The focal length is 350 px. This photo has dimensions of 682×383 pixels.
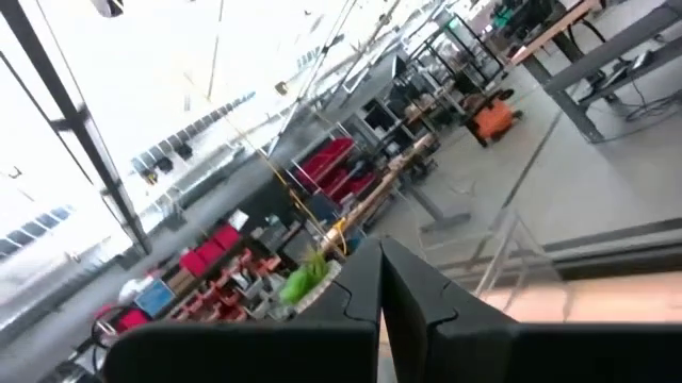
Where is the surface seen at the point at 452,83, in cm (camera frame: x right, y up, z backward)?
(153.5, 153.6, -475.7)

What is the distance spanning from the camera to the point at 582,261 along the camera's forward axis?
0.364 metres

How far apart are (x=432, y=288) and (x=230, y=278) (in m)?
2.313

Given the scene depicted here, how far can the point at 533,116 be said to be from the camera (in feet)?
12.326

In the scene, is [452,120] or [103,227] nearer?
[103,227]

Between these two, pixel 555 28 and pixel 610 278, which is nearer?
pixel 610 278

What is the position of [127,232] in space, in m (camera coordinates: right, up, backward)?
(-2.382, -0.434, -3.757)

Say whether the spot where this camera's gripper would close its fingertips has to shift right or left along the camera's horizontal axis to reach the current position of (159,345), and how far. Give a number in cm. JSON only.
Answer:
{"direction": "left", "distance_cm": 2.9}

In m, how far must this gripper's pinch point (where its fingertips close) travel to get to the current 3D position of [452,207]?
3.460

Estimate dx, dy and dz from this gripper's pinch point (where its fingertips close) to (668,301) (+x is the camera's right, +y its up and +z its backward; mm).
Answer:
(252, -69, -163)

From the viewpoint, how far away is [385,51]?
496.6cm

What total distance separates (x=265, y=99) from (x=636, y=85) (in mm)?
4063

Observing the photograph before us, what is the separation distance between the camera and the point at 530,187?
8.431 ft

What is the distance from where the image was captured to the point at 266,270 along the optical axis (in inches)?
95.45

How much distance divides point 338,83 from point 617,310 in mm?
4990

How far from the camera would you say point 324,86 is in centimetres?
499.3

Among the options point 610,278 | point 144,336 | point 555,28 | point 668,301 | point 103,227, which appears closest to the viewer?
point 144,336

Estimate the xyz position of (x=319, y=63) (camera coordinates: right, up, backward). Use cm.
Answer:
(-33.8, 189.9, -497.6)

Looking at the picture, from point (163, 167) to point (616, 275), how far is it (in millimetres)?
4557

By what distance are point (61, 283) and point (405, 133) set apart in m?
4.360

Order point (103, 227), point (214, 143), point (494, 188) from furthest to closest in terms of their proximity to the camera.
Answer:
1. point (214, 143)
2. point (103, 227)
3. point (494, 188)

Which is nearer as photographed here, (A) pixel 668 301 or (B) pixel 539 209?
(A) pixel 668 301

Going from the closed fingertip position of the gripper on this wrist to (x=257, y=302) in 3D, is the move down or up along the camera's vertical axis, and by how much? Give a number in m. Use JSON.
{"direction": "down", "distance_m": 0.695}

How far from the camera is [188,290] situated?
7.039 feet

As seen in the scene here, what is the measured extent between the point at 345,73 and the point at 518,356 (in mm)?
5253

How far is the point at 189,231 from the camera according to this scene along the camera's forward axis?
4.141 m

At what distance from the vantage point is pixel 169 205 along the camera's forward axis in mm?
4100
